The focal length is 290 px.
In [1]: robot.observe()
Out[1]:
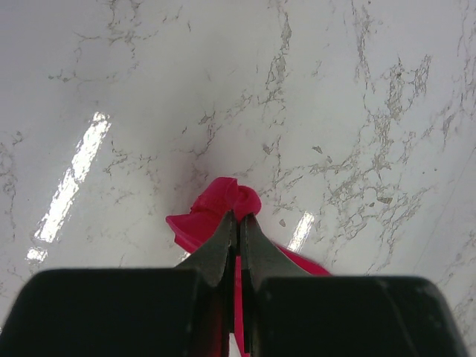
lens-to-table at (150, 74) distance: 25 centimetres.
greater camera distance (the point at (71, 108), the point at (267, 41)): The point at (267, 41).
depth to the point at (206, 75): 27 centimetres.
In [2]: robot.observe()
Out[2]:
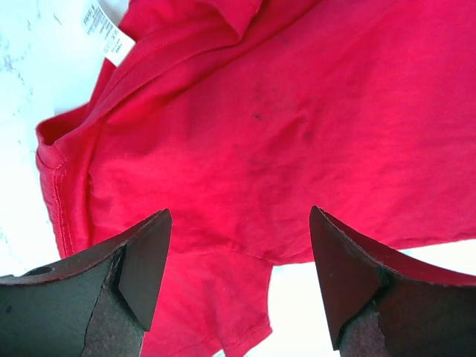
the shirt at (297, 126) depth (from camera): 25 centimetres.
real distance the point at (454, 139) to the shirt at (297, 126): 15 centimetres.
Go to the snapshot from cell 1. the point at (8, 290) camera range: 25 centimetres.
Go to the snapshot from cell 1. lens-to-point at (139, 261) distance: 28 centimetres.
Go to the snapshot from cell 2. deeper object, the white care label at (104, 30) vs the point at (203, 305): The point at (203, 305).
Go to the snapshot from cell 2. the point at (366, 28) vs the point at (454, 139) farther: The point at (454, 139).
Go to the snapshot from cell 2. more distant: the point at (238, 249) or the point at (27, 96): The point at (238, 249).
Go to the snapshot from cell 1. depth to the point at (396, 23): 33 centimetres.
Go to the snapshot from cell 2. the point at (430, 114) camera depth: 25 centimetres.
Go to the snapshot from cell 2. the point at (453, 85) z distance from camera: 25 centimetres.
